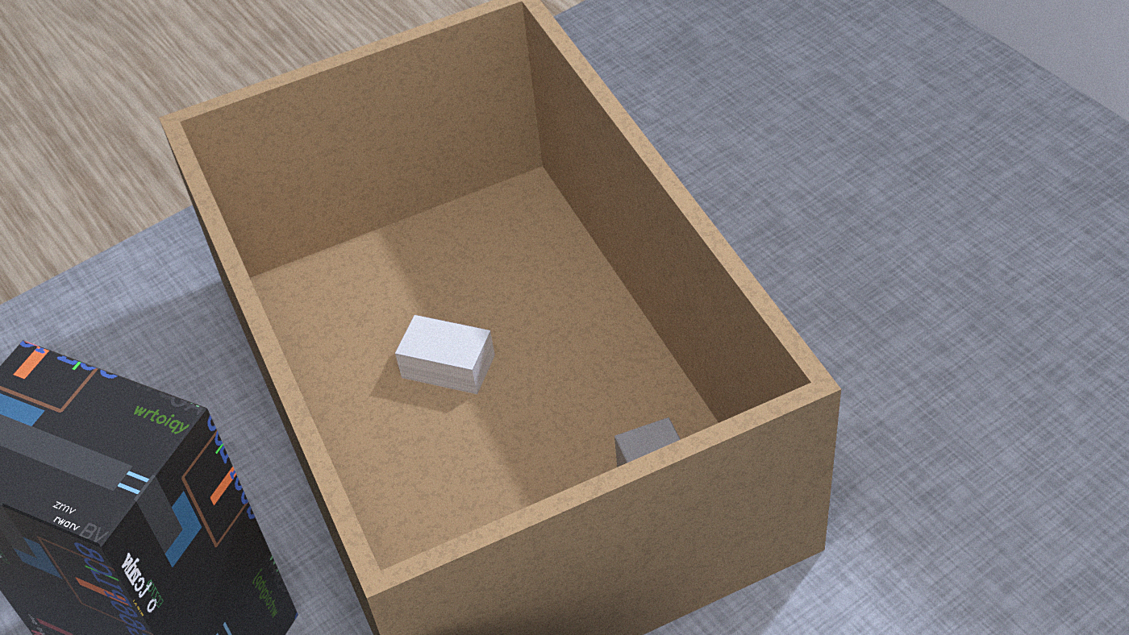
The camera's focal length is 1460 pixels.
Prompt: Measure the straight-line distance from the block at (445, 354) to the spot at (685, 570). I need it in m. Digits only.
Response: 0.178

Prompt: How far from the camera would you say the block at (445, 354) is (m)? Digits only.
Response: 0.730

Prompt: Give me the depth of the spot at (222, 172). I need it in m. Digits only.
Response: 0.744

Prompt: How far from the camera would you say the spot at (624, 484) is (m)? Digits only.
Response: 0.554

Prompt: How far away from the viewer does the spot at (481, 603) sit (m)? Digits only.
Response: 0.569

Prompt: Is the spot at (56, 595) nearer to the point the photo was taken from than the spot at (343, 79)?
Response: yes

